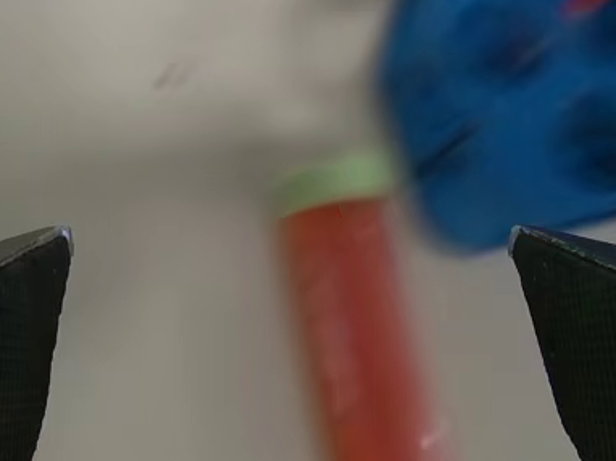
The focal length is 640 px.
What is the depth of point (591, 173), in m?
0.165
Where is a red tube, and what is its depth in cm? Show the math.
Position in the image: (371, 387)
Endpoints: (309, 381), (418, 359)
Apparent size = sqrt((418 - 309)^2 + (381 - 359)^2) = 111 px
Physical size: about 2.9 cm
Depth = focal length * physical size / apparent size = 640 * 2.9 / 111 = 16.7 cm
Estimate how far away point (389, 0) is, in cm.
21.5
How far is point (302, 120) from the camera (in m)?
0.202
